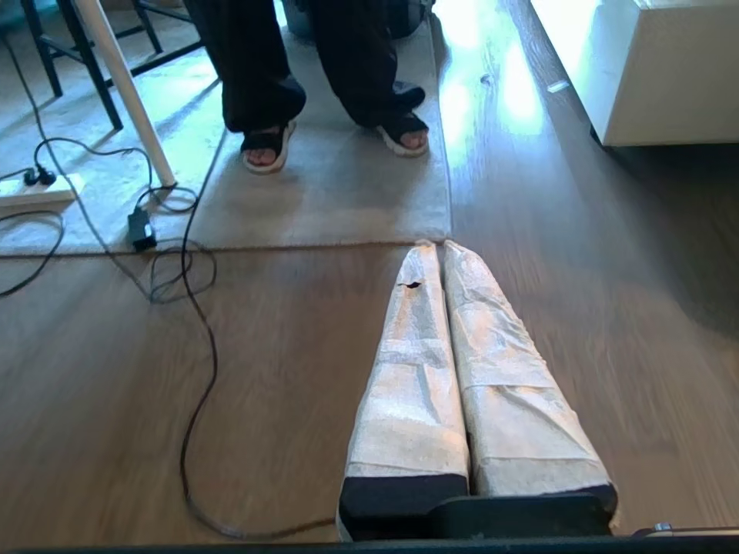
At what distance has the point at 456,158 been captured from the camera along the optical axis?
4.458 feet

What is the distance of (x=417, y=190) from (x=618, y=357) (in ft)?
2.047

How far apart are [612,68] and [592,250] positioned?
0.408 m

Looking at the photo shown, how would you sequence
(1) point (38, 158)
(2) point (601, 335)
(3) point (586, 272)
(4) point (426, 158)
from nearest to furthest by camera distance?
(2) point (601, 335) < (3) point (586, 272) < (4) point (426, 158) < (1) point (38, 158)

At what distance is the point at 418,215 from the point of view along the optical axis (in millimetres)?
1204

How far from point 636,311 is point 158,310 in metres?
0.966

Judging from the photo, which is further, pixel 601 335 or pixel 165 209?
pixel 165 209

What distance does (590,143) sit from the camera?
1370mm

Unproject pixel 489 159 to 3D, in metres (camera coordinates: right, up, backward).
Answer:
(0.325, 0.316, -1.344)

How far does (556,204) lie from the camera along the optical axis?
119.8cm

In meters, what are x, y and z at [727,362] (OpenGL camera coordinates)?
(0.644, -0.153, -0.862)

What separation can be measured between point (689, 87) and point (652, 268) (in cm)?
40.0

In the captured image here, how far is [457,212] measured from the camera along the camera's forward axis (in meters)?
1.201

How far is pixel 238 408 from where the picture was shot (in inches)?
34.72

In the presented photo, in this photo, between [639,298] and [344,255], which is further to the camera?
[344,255]

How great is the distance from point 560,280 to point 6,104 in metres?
1.845

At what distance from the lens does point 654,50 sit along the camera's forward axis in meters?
0.992

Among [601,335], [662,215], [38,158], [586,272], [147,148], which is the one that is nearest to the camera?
[601,335]

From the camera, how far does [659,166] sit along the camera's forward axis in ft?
4.187

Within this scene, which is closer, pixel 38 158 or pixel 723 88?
pixel 723 88

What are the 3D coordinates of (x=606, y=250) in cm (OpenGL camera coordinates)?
(52.2, 5.8, -107.8)

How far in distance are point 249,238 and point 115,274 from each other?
0.301 m

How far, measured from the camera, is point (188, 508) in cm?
77.0
